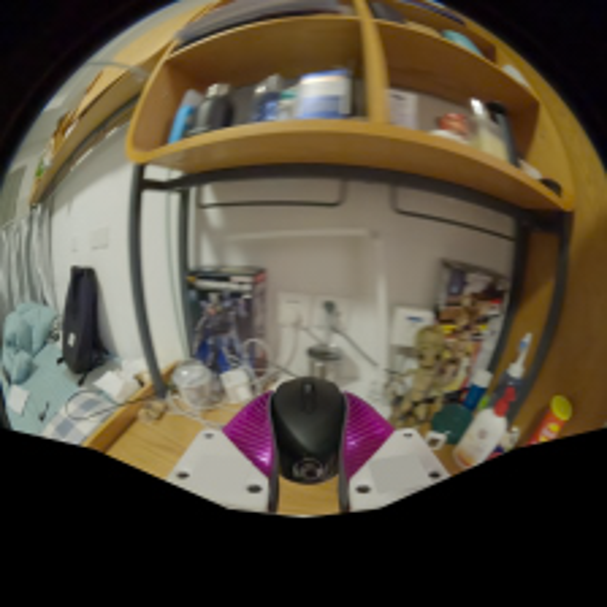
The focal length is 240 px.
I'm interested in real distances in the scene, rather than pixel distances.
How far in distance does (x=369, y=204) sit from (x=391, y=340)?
1.074 feet

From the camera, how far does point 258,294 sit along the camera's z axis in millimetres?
543

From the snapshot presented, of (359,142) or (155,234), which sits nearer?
(359,142)

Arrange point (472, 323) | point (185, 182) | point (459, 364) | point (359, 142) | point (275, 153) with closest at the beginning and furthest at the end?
point (359, 142) < point (275, 153) < point (185, 182) < point (472, 323) < point (459, 364)

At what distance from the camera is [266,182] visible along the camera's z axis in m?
0.510

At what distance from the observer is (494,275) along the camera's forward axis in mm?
419

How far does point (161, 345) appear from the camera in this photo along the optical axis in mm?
743

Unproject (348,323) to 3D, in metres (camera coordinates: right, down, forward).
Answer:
(0.108, 0.052, 0.575)

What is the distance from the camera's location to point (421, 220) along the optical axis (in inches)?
18.54

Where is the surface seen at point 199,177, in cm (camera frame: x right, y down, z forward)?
(-21.3, -25.5, 39.9)

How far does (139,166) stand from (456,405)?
0.907 m

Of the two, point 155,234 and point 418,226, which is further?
point 155,234

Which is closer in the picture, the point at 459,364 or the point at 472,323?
the point at 472,323

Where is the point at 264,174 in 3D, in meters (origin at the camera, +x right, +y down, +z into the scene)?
(-0.072, -0.231, 0.381)

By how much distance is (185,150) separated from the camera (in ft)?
0.848

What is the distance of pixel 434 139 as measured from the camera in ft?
0.633

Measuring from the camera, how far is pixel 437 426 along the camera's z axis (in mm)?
413

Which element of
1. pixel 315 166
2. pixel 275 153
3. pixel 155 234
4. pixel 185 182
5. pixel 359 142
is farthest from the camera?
pixel 155 234

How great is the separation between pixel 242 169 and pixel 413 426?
62.9 centimetres

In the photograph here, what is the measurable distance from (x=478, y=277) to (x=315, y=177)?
1.300ft

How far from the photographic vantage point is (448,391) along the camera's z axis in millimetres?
504

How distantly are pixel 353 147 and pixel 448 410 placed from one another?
0.584m

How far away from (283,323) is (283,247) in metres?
0.190
